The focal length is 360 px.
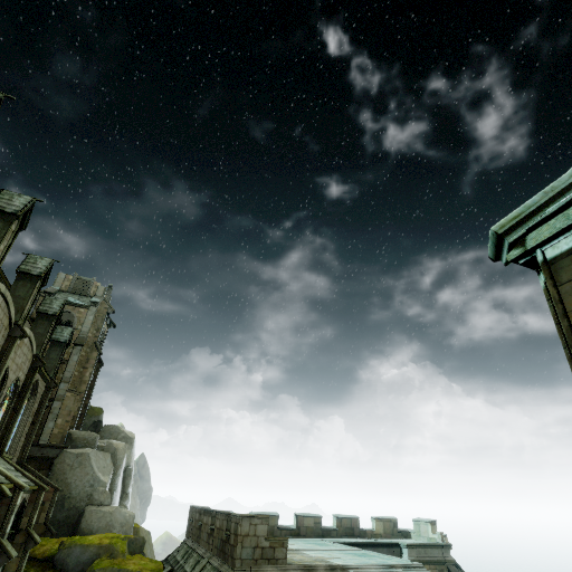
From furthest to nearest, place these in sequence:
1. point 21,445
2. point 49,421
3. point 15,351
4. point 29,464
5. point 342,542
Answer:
1. point 49,421
2. point 29,464
3. point 21,445
4. point 342,542
5. point 15,351

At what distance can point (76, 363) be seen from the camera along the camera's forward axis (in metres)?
34.5

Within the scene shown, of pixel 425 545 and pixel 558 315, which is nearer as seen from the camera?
pixel 558 315

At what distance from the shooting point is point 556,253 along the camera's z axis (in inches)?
152

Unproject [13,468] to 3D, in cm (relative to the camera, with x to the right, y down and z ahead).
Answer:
(-1675, 1135, 2216)

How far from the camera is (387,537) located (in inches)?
1181

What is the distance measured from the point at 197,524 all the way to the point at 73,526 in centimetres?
1275

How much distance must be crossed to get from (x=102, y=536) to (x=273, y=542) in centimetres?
1702

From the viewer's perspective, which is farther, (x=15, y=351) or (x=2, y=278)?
(x=2, y=278)

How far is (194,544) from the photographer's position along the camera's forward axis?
70.8 ft

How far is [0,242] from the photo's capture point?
16918 millimetres

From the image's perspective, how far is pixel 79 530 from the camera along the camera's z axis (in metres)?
27.3

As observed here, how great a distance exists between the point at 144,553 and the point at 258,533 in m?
24.7

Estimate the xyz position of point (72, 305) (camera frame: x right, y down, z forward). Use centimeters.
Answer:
(-2185, 213, 3724)

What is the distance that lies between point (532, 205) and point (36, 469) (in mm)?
38158

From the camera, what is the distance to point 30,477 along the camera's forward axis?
22.4 meters

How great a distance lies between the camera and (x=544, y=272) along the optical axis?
3906mm

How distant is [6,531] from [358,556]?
17.2 m

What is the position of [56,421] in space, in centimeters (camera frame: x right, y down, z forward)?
(-2034, 1217, 3195)

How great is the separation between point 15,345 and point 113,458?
19.8 m

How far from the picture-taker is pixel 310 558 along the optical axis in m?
17.0

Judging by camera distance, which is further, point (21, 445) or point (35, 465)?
point (35, 465)

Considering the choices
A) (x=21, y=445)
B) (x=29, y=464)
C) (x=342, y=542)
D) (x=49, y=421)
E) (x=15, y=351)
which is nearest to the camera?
(x=15, y=351)
